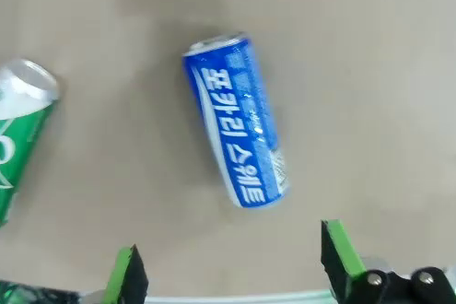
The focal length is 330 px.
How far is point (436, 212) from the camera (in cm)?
39.4
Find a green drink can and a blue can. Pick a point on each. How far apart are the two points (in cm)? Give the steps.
Green drink can: pixel (22, 97), depth ≈ 19.5 cm
Blue can: pixel (221, 65), depth ≈ 21.8 cm
Offset in the image plane ≈ 13.4 cm
Depth offset = 21.8 − 19.5 = 2.3 cm
Straight-line distance = √(offset in the image plane² + depth offset²) = √(13.4² + 2.3²) = 13.6 cm
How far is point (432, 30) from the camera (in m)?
0.303
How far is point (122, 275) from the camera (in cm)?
11.3
